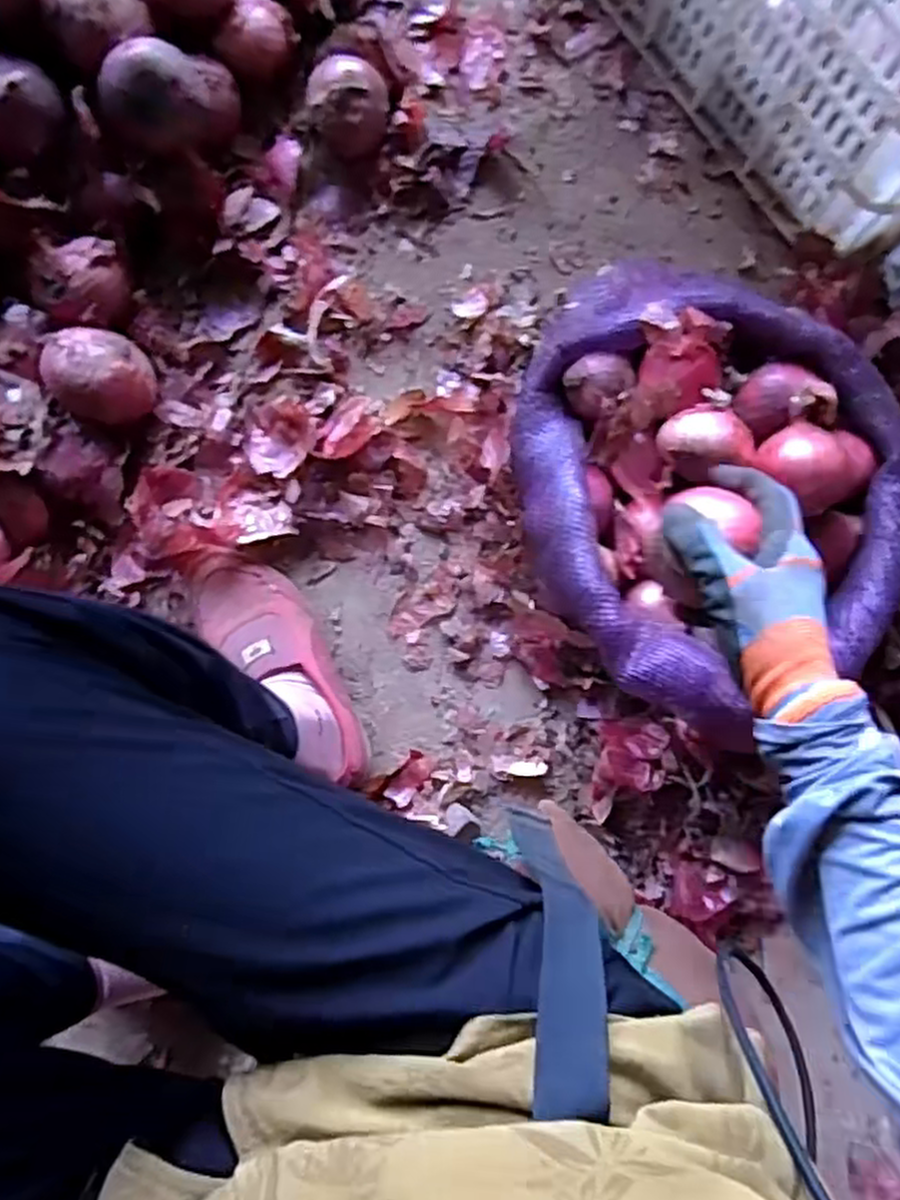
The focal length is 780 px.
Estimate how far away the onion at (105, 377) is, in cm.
69.3
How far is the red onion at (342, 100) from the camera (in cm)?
73.1
